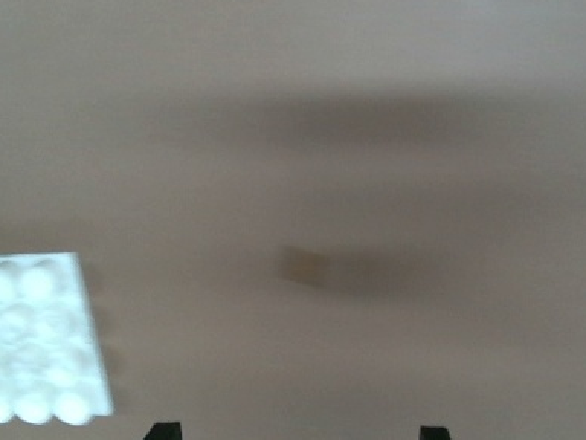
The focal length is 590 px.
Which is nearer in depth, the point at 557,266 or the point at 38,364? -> the point at 557,266
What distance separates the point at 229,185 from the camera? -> 372 millimeters
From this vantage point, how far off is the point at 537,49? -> 309 millimeters
